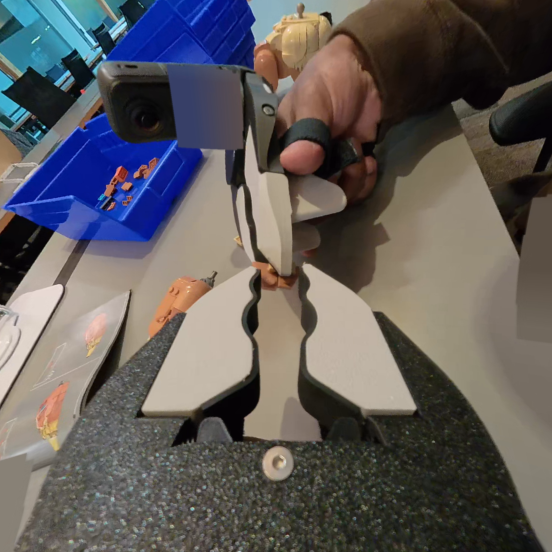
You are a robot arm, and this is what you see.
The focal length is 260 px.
1. Of the spot at pixel column 41, row 533 and the spot at pixel column 348, row 251, which has the smaller depth?
spot at pixel column 41, row 533
2. Could you estimate how far the spot at pixel column 210, row 162 is from the camera in inches? Leave out the unit.
16.9
3. Estimate how far the spot at pixel column 205, row 31 lies from the spot at pixel column 41, row 533 in the physical scene. [inches] Leave out the unit.
28.0
